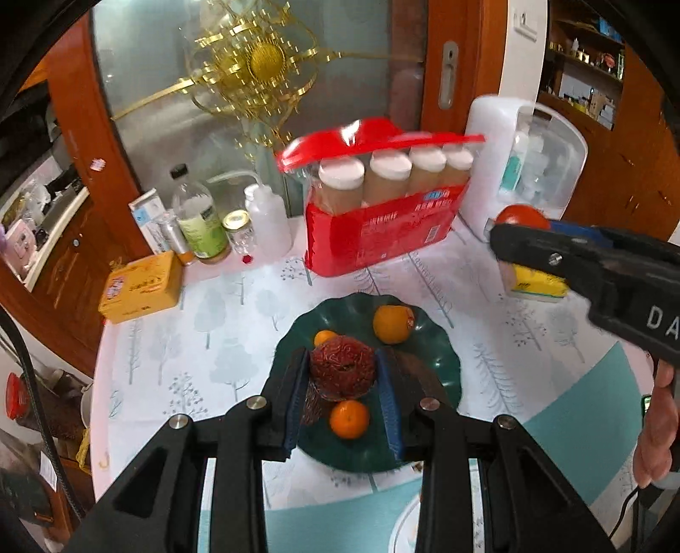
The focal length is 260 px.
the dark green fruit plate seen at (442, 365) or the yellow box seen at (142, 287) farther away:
The yellow box.
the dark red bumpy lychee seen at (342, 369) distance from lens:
0.106 m.
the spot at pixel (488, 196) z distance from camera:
0.394 m.
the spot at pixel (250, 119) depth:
0.387 m.
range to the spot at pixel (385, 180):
0.305 m.
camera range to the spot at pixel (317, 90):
0.372 m.
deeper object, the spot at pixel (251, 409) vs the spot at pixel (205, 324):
The spot at pixel (205, 324).
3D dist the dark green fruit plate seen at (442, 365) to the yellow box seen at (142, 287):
0.503 m.
